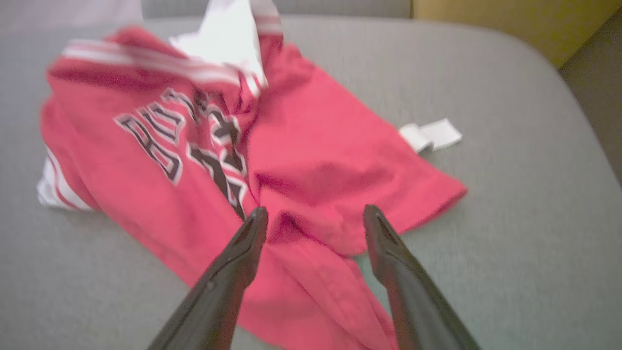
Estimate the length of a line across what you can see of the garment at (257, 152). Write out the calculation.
Real size: about 23.4 cm
Endpoints: (180, 277), (312, 63)
Size in pixels = sqrt((312 - 180)^2 + (277 - 63)^2) = 251 px
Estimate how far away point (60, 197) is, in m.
0.181
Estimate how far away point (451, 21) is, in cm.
40.9
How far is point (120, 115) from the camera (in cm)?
20.4
